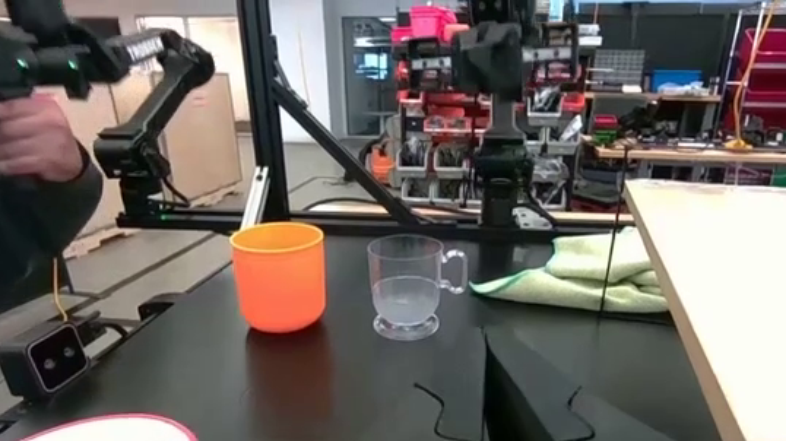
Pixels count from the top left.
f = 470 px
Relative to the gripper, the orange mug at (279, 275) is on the left.
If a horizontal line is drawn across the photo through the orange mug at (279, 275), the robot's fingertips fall below it.
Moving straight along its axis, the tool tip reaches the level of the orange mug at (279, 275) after 0.303 metres.
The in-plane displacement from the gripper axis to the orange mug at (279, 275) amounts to 0.154 metres left and 0.104 metres down.
